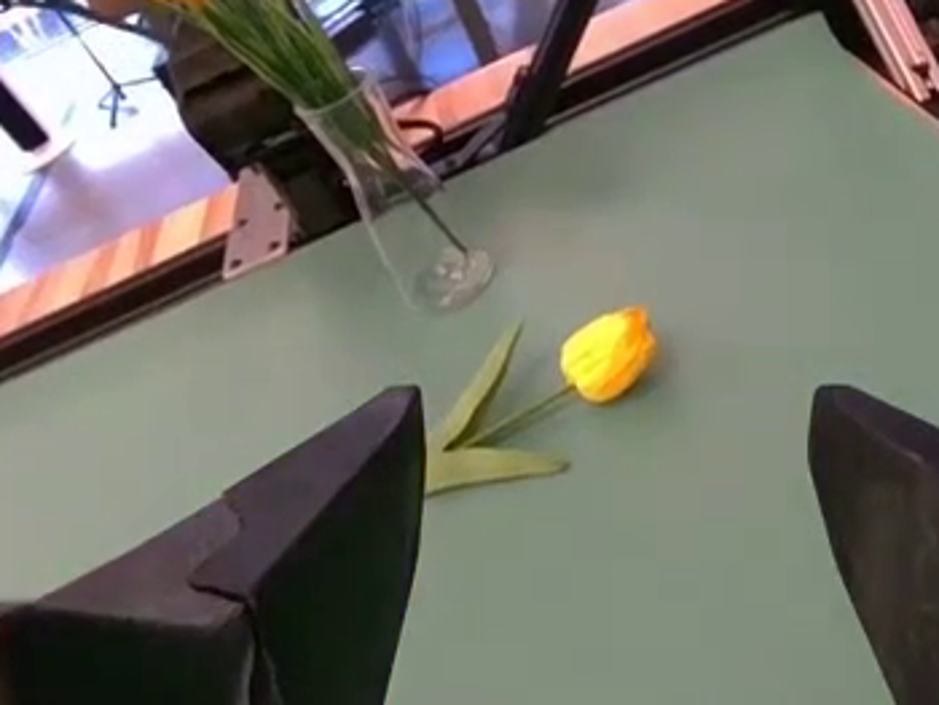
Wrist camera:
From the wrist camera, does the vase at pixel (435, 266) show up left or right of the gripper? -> Left
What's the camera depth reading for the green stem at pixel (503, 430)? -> ~419 millimeters
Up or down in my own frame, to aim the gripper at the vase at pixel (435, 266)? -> Down
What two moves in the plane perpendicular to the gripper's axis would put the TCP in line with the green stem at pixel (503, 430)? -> Left 28 millimeters, down 156 millimeters
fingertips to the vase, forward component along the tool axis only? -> ~397 millimeters
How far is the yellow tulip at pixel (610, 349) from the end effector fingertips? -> ~287 millimeters
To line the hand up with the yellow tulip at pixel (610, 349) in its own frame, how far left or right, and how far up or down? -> Right 22 millimeters, down 110 millimeters
